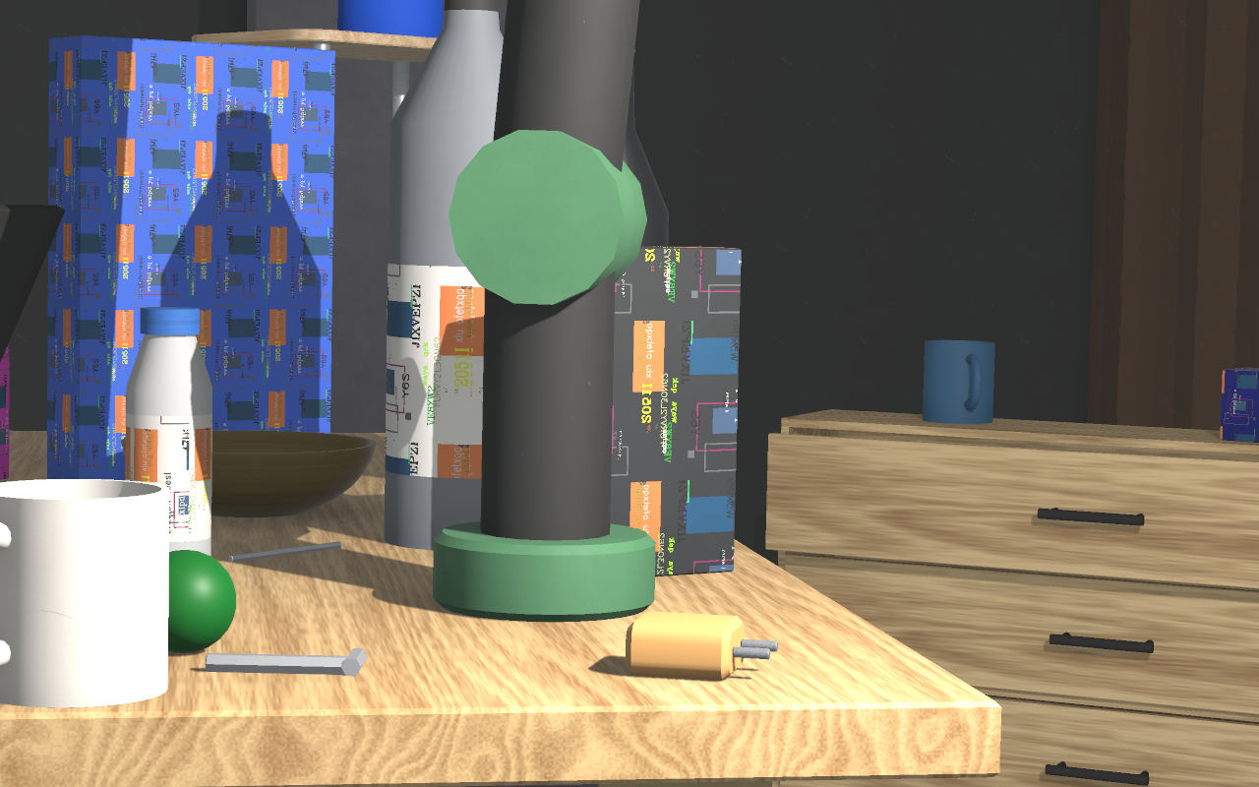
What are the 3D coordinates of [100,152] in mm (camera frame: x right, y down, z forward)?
(-329, -149, 1606)

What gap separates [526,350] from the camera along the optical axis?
1186 mm

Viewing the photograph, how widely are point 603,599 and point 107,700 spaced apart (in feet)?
0.936

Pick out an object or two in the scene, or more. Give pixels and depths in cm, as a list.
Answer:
- hex key (287, 663): 103.1 cm
- bottle (172, 422): 130.4 cm

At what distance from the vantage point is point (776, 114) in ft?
16.188

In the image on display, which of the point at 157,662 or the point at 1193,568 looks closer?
the point at 157,662

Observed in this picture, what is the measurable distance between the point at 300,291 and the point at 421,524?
329mm

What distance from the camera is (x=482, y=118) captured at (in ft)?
4.576

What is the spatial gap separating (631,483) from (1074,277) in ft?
13.057

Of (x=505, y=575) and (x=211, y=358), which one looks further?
(x=211, y=358)

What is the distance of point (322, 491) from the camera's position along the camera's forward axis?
5.025ft

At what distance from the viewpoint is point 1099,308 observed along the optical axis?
5.169 metres

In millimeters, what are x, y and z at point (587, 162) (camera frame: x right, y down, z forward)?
(-19, -104, 1163)

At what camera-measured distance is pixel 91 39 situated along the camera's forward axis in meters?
1.598

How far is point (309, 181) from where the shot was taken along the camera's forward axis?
1.691m

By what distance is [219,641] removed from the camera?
3.622 feet

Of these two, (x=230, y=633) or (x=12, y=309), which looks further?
(x=12, y=309)

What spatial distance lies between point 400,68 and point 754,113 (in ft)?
9.771
